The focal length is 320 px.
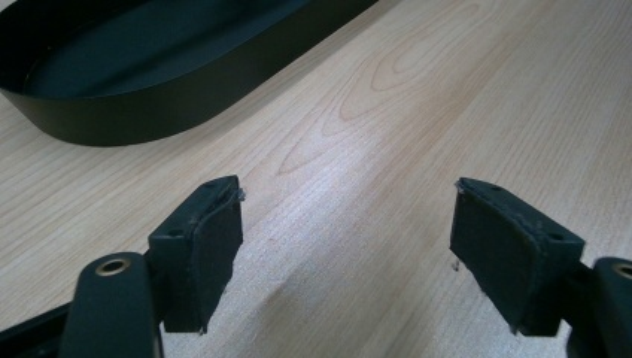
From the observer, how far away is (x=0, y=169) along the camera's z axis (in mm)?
158

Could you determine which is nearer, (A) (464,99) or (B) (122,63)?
(A) (464,99)

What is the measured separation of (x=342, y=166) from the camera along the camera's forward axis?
0.498 ft

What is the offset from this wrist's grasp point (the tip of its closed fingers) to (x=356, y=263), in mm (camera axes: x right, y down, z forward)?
(6, 25, 11)

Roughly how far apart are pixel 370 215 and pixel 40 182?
0.507ft

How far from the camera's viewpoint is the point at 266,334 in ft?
0.36

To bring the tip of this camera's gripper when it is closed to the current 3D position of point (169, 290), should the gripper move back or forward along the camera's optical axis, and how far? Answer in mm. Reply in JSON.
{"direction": "back", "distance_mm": 44}

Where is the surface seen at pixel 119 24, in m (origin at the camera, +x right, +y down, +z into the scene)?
(-0.141, -0.111, 0.231)

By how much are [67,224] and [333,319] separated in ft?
0.39

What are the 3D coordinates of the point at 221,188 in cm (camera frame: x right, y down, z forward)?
(-2.6, 0.3, 8.9)

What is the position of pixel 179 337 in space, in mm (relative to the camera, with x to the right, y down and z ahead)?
(-43, 49, 100)

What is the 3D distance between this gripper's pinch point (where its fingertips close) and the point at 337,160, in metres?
0.04

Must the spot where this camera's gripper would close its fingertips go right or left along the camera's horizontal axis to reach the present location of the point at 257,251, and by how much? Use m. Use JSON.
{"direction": "left", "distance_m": 0.033}

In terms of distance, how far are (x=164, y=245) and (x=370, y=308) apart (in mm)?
76

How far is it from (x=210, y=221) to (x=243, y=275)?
52 millimetres

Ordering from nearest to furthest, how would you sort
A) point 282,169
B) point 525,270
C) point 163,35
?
point 525,270, point 282,169, point 163,35

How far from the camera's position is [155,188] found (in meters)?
0.15

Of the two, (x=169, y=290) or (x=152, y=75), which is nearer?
(x=169, y=290)

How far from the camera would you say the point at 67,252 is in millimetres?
131

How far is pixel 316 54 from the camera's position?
20.5cm

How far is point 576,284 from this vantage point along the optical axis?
63mm

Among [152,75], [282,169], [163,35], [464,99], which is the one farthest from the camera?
[163,35]

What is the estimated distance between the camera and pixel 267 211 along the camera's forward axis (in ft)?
0.46

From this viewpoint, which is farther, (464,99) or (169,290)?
(464,99)

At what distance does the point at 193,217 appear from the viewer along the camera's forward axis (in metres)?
0.07

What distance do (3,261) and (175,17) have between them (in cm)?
18.7

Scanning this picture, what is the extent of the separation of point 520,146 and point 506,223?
103 mm
